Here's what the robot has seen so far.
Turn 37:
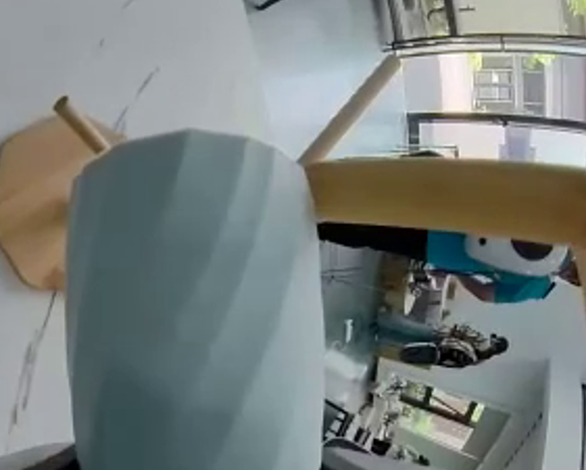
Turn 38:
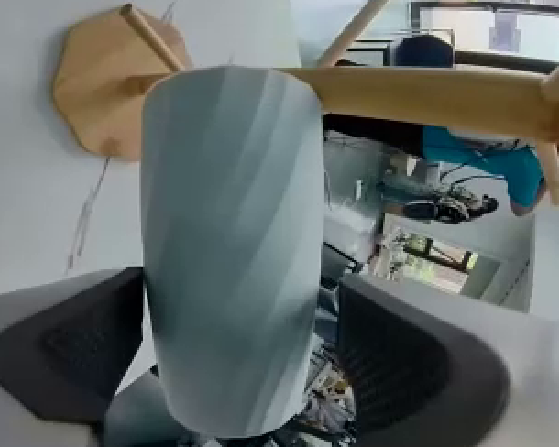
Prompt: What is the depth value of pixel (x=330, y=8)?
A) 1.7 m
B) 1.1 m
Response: A

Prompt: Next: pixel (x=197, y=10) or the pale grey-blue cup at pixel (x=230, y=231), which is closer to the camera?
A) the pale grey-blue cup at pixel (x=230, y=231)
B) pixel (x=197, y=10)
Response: A

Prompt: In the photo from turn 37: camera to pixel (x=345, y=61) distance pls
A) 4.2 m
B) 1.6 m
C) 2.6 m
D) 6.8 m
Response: C

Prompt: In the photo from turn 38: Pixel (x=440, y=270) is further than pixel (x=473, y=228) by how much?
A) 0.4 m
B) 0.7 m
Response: B

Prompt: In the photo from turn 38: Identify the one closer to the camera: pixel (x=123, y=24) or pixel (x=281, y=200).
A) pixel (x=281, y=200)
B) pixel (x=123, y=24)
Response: A

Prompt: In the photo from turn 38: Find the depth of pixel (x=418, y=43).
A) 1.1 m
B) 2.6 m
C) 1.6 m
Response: C

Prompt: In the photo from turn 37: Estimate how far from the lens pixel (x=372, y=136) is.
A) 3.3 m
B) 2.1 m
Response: A

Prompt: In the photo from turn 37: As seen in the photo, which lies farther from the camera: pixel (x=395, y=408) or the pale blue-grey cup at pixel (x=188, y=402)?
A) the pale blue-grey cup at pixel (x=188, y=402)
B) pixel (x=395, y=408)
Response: B

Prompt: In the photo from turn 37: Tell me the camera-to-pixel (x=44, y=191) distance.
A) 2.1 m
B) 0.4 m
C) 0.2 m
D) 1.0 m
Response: C

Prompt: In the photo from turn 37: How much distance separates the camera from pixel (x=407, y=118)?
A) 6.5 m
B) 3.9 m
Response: B

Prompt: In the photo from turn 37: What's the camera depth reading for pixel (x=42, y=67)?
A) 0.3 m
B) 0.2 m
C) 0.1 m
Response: B

